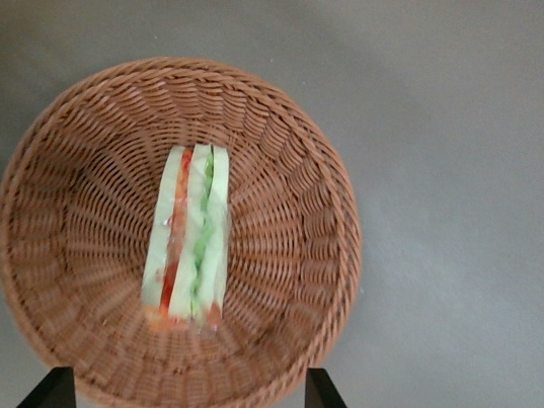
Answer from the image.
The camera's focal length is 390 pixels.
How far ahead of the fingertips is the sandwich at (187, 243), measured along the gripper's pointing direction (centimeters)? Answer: roughly 10 cm
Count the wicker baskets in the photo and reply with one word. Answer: One
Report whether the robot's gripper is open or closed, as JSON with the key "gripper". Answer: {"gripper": "open"}
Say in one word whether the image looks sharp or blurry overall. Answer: Blurry
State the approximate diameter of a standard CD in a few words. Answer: About 12 centimetres
